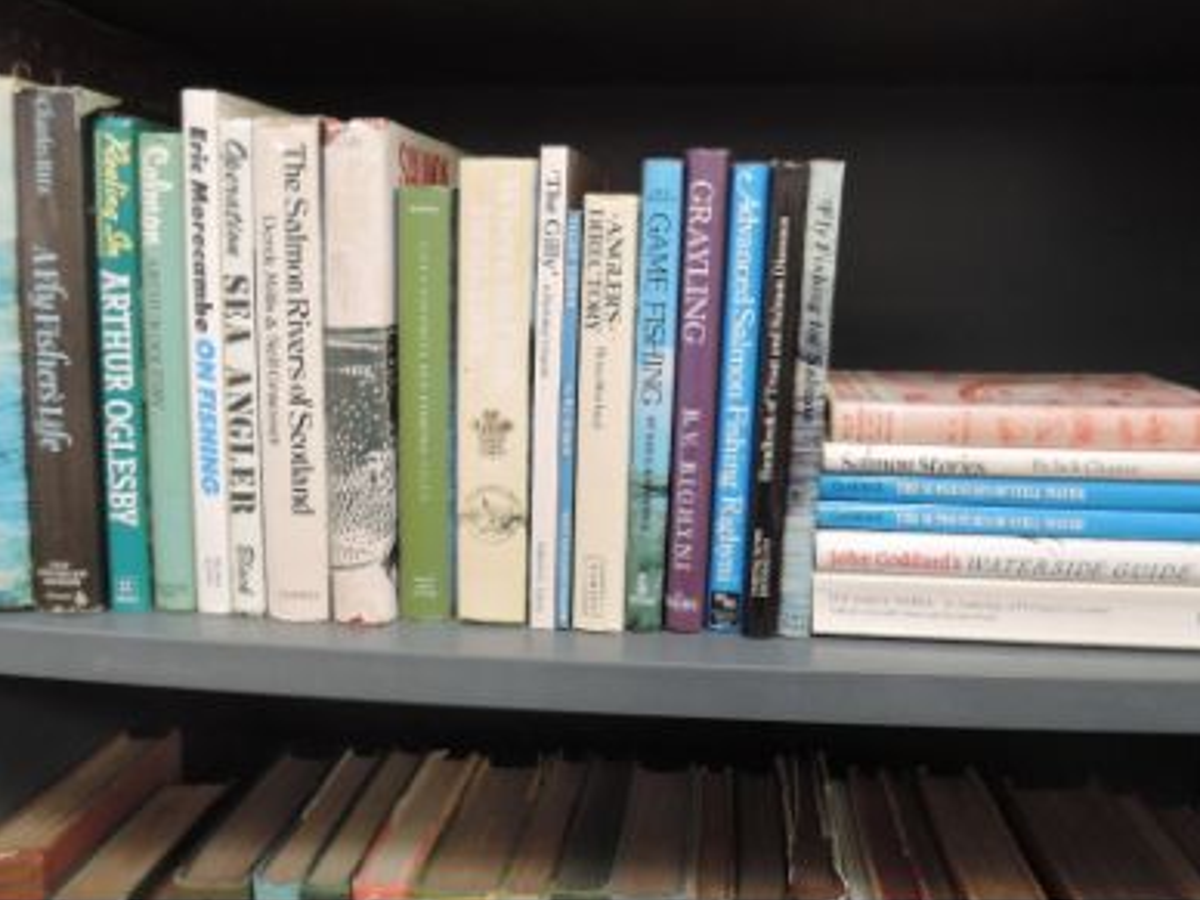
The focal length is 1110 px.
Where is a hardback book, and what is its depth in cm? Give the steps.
Location: (60, 341)
Edge pixels: (47, 88), (72, 607)
Size in pixels = sqrt((72 - 47)**2 + (607 - 88)**2) = 520 px
Actual size ~ 24.2 cm
Distance = focal length * actual size / size in pixels = 1110 * 24.2 / 520 = 51.7 cm
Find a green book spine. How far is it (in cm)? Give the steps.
Location: (165, 369)
Edge pixels: (159, 134), (171, 610)
Size in pixels = sqrt((171 - 159)**2 + (610 - 134)**2) = 476 px
Actual size ~ 22.5 cm
Distance = focal length * actual size / size in pixels = 1110 * 22.5 / 476 = 52.5 cm
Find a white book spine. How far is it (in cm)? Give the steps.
Location: (292, 366)
Edge pixels: (286, 119), (298, 620)
Size in pixels = sqrt((298 - 286)**2 + (620 - 119)**2) = 501 px
Actual size ~ 23.3 cm
Distance = focal length * actual size / size in pixels = 1110 * 23.3 / 501 = 51.6 cm
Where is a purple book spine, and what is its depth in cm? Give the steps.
Location: (697, 385)
Edge pixels: (685, 632), (709, 150)
Size in pixels = sqrt((709 - 685)**2 + (632 - 150)**2) = 483 px
Actual size ~ 22.0 cm
Distance = focal length * actual size / size in pixels = 1110 * 22.0 / 483 = 50.6 cm
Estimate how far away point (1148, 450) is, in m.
0.49
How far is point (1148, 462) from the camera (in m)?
0.49
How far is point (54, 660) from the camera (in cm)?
51.5
